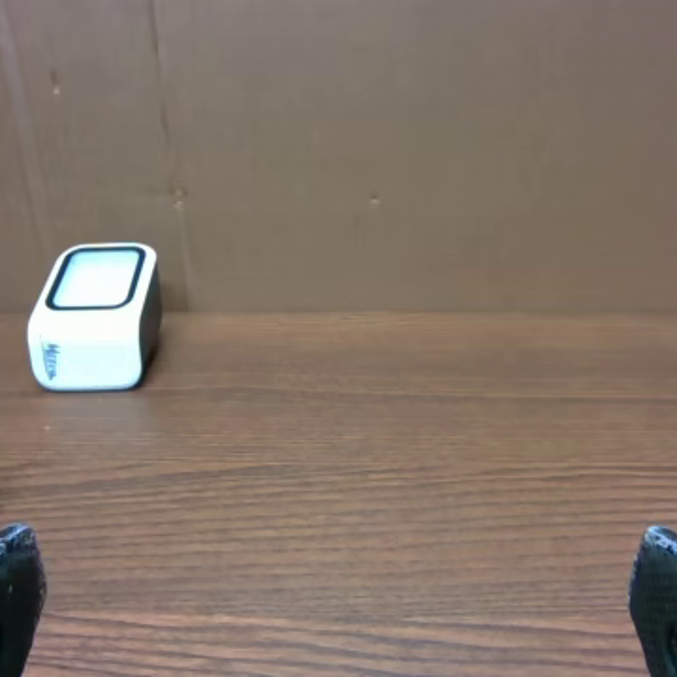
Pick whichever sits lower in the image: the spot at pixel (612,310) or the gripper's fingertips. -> the gripper's fingertips
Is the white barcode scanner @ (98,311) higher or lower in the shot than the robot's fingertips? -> higher
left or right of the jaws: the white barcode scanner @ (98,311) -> left
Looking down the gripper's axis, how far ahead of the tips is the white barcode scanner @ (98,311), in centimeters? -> 38.3cm
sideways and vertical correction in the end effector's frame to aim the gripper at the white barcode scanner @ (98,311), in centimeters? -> 19.2cm to the left / 11.5cm down
